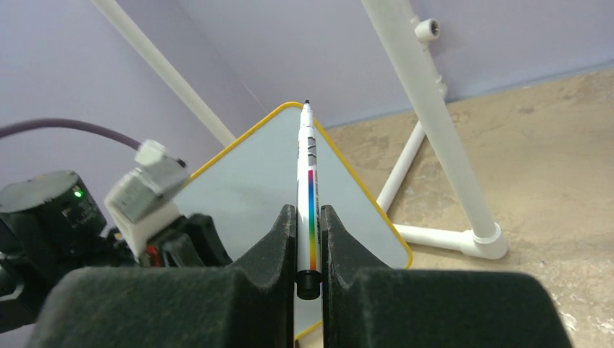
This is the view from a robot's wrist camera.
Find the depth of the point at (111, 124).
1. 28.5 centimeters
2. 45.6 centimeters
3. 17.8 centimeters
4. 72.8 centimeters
4

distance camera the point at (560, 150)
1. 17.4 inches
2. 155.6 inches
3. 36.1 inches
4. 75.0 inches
1

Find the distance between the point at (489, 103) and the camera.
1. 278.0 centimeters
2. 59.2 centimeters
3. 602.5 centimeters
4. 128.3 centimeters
2

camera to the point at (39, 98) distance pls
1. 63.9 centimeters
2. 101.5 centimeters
1

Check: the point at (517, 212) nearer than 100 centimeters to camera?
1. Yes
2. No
1

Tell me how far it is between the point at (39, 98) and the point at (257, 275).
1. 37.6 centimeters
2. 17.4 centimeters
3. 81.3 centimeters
3

